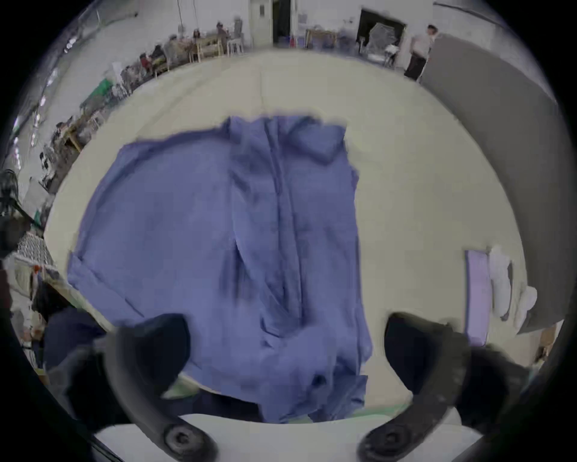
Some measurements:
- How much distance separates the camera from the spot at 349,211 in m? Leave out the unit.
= 0.204
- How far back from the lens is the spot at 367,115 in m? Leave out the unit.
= 0.295
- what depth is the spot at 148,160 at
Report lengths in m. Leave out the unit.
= 0.250
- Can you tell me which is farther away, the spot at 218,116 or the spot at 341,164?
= spot at 218,116
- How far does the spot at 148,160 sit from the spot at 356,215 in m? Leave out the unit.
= 0.393
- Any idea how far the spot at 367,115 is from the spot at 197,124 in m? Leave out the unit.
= 0.372
